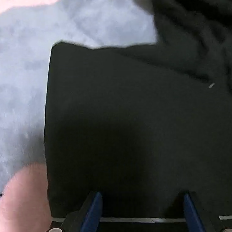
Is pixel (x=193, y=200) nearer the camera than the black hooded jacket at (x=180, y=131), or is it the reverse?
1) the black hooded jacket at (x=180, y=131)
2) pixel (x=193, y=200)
2

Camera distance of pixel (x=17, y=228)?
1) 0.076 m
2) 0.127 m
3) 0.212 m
2

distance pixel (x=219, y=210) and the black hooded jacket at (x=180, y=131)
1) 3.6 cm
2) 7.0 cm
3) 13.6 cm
2

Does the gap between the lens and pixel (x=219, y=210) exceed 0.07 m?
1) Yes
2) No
1

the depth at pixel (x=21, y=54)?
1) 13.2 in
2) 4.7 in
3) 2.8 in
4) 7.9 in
4

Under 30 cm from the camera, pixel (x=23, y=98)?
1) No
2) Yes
2

